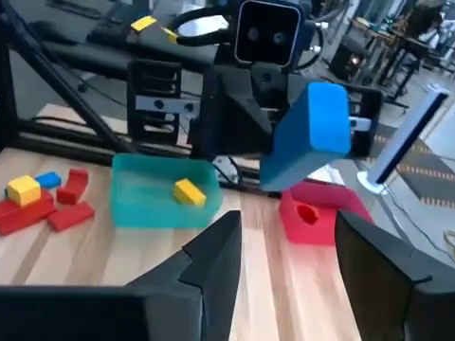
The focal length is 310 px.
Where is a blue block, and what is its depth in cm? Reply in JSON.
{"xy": [312, 134], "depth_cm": 12.1}
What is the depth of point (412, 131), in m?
2.350
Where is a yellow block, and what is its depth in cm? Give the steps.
Position in the image: (23, 186)
Opposite edges: (7, 196), (39, 185)
Size in pixels = sqrt((39 - 7)**2 + (196 - 185)**2) = 34 px
Actual size ~ 4.8 cm
Depth = focal length * actual size / size in pixels = 310 * 4.8 / 34 = 43.8 cm
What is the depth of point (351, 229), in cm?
8.9
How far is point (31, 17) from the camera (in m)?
0.830
